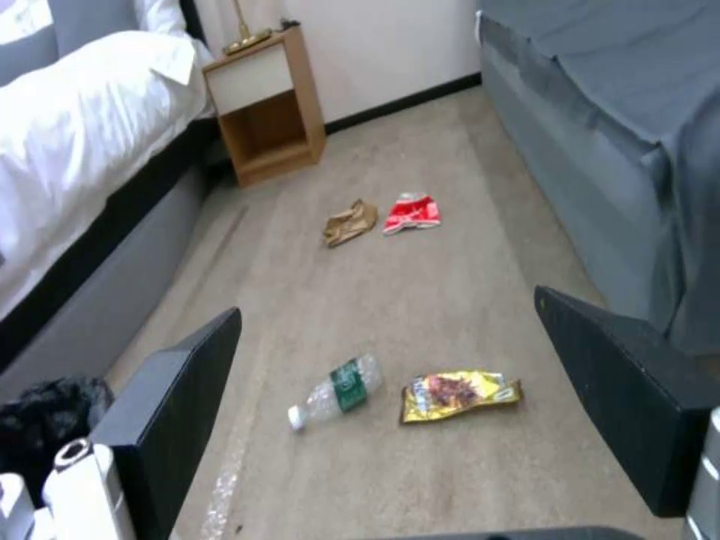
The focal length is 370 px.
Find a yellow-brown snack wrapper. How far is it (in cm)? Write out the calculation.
Pixel: (436, 396)
Edge pixels: (403, 401), (519, 385)
Apparent span = sqrt((519 - 403)**2 + (401 - 385)**2) = 117 px
Real span ~ 19.8 cm
Distance from the camera = focal length * real span / apparent span = 370 * 19.8 / 117 = 62.6 cm
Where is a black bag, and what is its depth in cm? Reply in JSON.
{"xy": [58, 411], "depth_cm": 50.5}
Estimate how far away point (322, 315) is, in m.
0.930
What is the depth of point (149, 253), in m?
1.229
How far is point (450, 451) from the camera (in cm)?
58.5
